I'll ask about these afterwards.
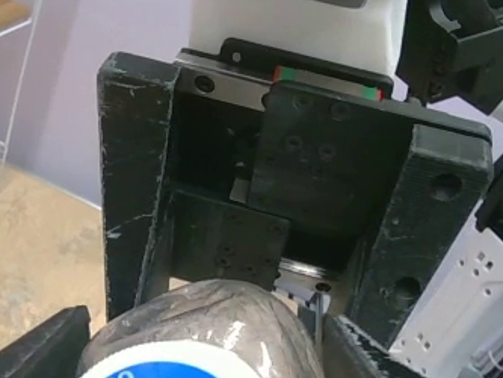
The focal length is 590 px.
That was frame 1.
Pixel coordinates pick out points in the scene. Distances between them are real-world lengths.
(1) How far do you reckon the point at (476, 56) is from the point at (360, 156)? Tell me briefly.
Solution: Just about 0.108 m.
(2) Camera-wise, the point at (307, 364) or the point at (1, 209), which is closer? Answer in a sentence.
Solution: The nearer one is the point at (307, 364).
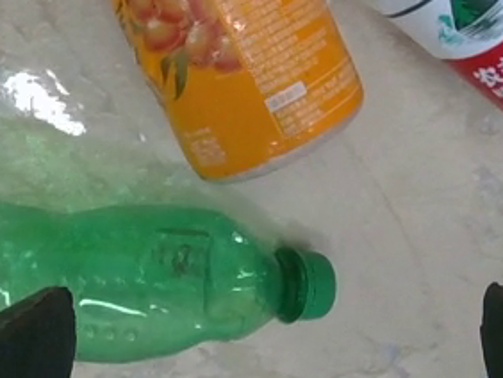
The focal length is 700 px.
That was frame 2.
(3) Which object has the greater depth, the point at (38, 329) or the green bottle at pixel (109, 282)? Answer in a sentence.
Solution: It's the green bottle at pixel (109, 282).
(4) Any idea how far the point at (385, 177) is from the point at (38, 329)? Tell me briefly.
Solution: Around 0.213 m.
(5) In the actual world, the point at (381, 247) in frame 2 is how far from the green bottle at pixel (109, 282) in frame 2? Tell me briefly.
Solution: About 0.142 m.
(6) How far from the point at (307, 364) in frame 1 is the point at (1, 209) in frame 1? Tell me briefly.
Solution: Looks like 0.723 m.
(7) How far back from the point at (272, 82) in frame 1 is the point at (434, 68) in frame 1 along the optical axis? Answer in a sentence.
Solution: It's 0.086 m farther away.
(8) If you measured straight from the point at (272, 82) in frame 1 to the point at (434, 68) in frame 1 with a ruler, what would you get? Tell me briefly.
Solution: Around 0.113 m.
